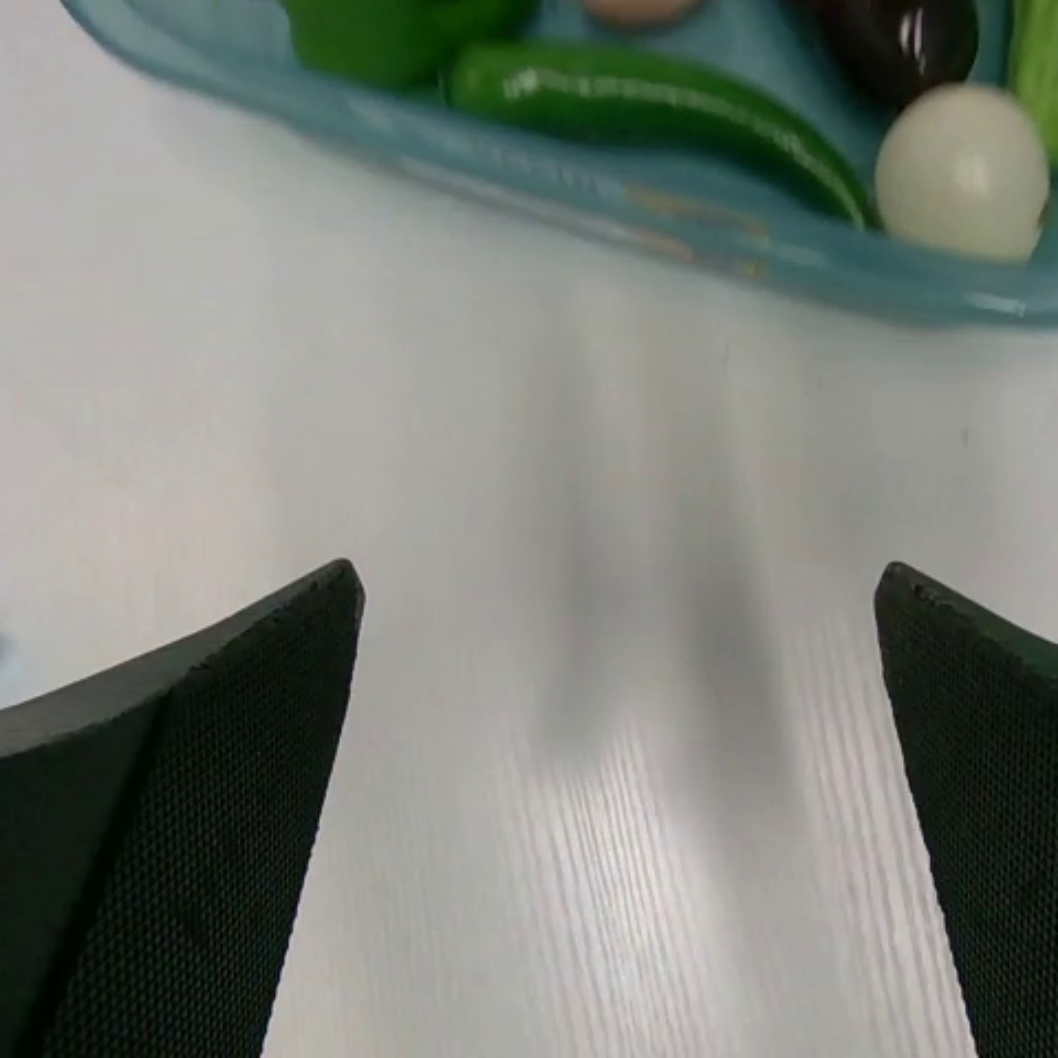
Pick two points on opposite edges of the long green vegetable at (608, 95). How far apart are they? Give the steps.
Real size ≈ 13.3 cm
Edge pixels: (461, 53), (846, 164)
Size in the image = √((846 − 461)² + (164 − 53)²) = 401 px
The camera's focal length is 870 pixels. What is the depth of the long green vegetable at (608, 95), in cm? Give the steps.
Depth = focal length × real size ÷ size in the image = 870 × 13.3 ÷ 401 = 28.9 cm
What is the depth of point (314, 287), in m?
0.320
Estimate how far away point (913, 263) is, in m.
0.233
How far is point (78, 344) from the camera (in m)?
0.327
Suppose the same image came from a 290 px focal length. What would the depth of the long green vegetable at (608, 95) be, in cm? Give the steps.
Depth = focal length × real size ÷ size in the image = 290 × 13.3 ÷ 401 = 9.6 cm
